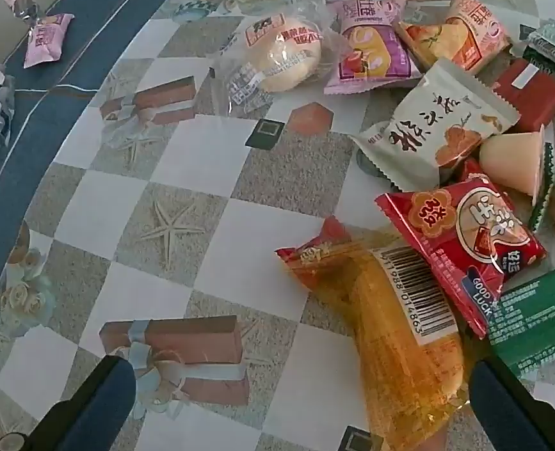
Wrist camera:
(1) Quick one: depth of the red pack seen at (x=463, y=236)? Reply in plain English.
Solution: The camera is separated from the red pack seen at (x=463, y=236) by 159 millimetres.
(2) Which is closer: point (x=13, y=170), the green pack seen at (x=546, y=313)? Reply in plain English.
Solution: Of the green pack seen at (x=546, y=313) and point (x=13, y=170), the one nearer the lens is the green pack seen at (x=546, y=313).
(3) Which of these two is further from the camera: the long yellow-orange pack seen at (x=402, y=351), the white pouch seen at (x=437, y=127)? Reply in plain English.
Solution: Out of the long yellow-orange pack seen at (x=402, y=351) and the white pouch seen at (x=437, y=127), the one further from the camera is the white pouch.
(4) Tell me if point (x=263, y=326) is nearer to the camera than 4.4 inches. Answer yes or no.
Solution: No
